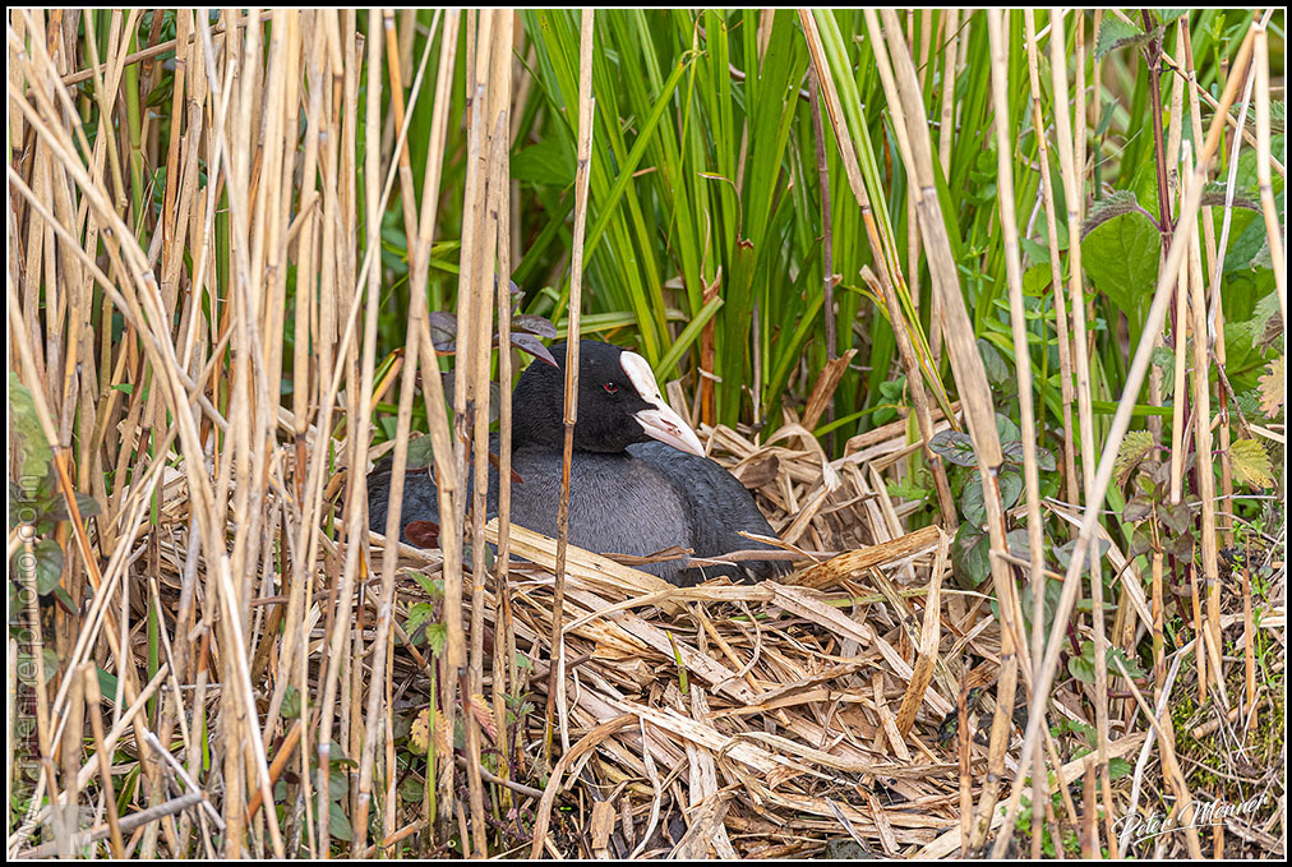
Q: distance between the straw nest seen at (752,677) and the black bird seen at (609,471)?
Answer:
Estimated: 15.2 centimeters.
